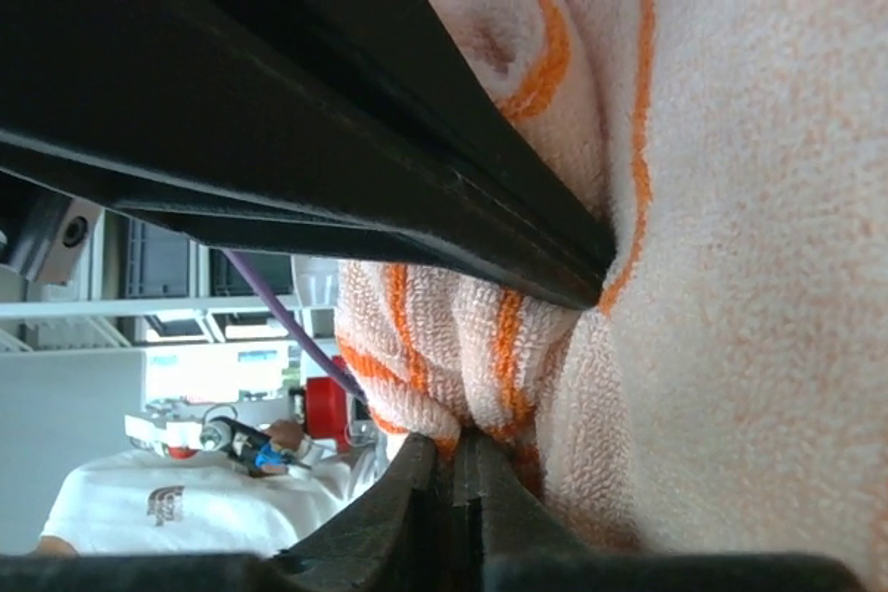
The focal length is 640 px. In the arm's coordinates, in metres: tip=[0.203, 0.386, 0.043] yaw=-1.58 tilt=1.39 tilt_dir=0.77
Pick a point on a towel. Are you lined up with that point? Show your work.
Towel: at (820, 386)
Spot straight below the gripper: (504, 433)
Gap right in the image ~ 0.089 m
Gap up in the image ~ 0.023 m
Image right, in the arm's axes = (cos(yaw), sin(yaw)) = (cos(-1.58), sin(-1.58)) = (-0.009, -1.000)
Image up, in the arm's axes = (-sin(yaw), cos(yaw)) = (1.000, -0.009)
Move = gap right * image right + gap up * image up = 0.089 * (-0.009, -1.000) + 0.023 * (1.000, -0.009) = (0.022, -0.089) m
New position = tip + move = (0.203, 0.386) + (0.022, -0.089) = (0.225, 0.297) m
Length of the move = sqrt(0.022**2 + (-0.089)**2) = 0.092 m
Lined up (within 0.02 m)? 0.092 >= 0.02, so no
